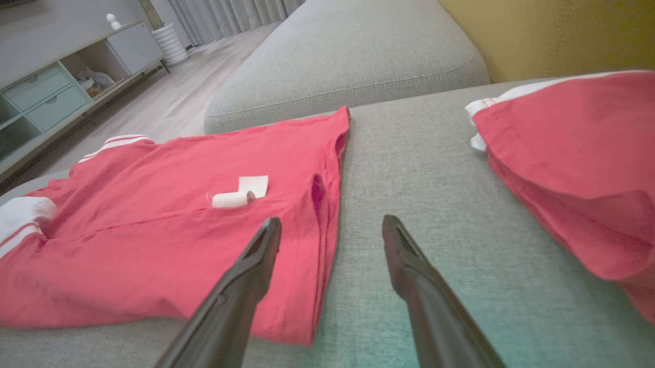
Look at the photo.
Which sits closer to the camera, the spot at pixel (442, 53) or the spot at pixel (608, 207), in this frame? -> Looks like the spot at pixel (608, 207).
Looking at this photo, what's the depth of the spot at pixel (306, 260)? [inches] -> 5.4 inches, roughly.
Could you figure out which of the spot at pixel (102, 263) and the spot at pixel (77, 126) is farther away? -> The spot at pixel (77, 126) is farther.
